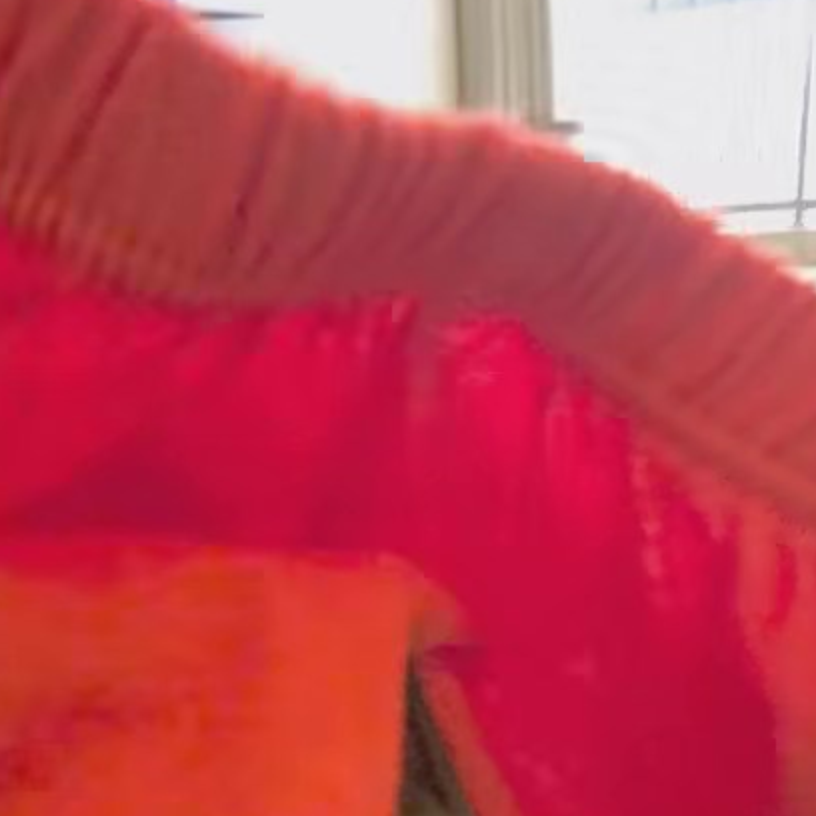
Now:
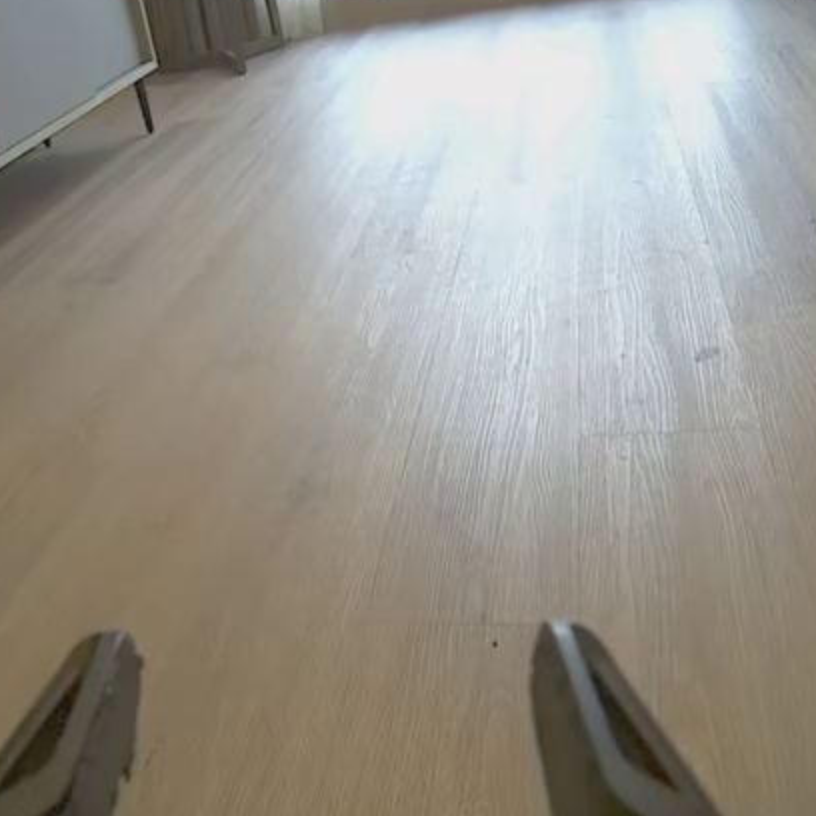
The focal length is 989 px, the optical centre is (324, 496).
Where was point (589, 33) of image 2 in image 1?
out of view
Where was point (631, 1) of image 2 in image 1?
out of view
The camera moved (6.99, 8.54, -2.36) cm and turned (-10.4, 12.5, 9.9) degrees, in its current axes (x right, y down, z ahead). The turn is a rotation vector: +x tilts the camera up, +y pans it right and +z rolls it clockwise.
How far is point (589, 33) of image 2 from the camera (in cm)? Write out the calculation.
In image 1: out of view, so can't triangulate
Depth by eye ≈ 281.6 cm
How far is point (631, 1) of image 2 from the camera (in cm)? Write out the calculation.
In image 1: out of view, so can't triangulate
Depth by eye ≈ 307.2 cm
